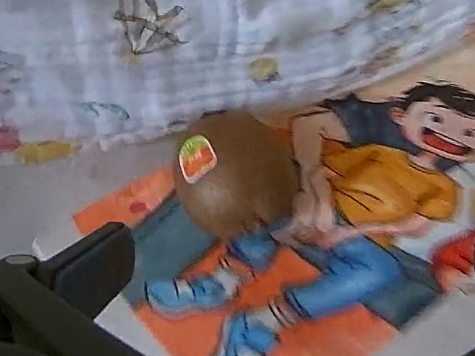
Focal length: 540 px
The real-world width of the kiwi at (246, 191) is close to 5.8cm.
